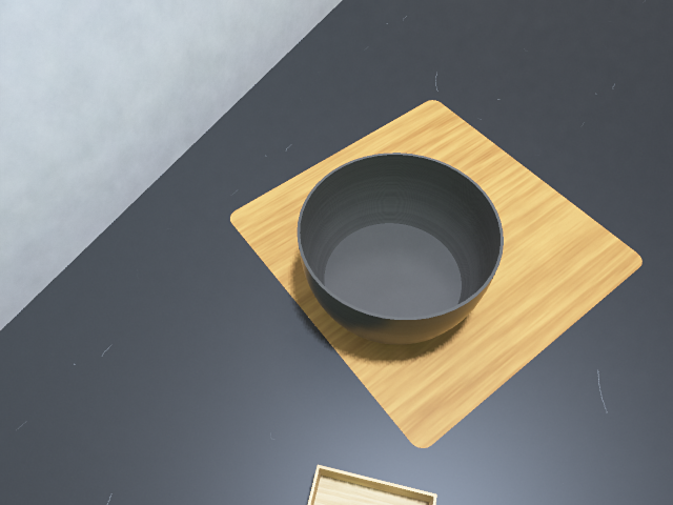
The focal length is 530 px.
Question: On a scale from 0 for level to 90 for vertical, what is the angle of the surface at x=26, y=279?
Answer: approx. 90°

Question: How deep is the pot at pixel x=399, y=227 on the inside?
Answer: approx. 0.089 m

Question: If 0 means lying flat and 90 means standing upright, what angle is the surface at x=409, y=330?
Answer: approx. 87°

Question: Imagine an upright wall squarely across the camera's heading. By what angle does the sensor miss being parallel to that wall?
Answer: approx. 57°

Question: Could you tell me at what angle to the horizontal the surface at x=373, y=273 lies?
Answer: approx. 0°

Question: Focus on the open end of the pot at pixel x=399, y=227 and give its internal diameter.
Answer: approx. 0.180 m

